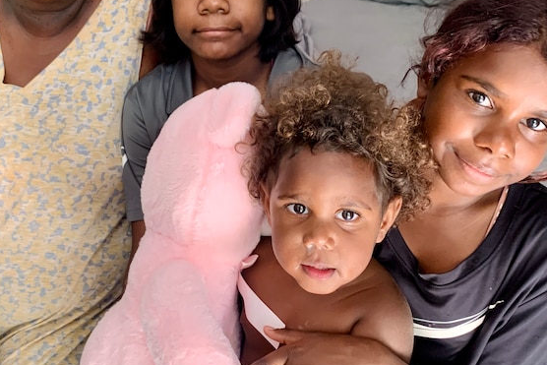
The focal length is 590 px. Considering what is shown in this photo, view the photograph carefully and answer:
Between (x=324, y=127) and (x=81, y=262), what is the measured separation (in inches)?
25.4

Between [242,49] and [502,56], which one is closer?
[502,56]

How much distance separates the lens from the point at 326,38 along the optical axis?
2041mm

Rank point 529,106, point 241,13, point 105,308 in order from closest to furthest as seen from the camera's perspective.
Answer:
1. point 529,106
2. point 241,13
3. point 105,308

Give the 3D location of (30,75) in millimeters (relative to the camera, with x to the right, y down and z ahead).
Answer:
(-515, -227, 1208)

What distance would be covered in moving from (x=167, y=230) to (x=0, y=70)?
635 mm

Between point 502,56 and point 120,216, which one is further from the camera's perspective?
point 120,216

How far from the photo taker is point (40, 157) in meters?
1.14

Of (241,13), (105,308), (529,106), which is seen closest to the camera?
(529,106)

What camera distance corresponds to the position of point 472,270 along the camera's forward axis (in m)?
0.83

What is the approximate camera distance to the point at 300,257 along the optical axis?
29.7 inches

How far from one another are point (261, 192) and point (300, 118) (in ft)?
0.41

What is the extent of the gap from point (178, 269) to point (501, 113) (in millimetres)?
459

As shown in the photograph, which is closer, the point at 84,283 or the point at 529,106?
the point at 529,106

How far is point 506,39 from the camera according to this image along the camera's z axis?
2.42 ft

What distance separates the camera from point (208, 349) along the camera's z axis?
28.7 inches

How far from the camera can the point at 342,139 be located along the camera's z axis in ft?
2.47

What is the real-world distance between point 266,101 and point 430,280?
0.34 m

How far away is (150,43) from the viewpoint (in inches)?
45.6

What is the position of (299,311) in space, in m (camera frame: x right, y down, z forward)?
(0.04, 0.18, 0.85)

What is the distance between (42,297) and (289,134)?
26.2 inches

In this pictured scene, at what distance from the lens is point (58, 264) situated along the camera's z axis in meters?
1.14

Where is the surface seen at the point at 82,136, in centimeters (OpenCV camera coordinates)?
(-38, -9, 116)
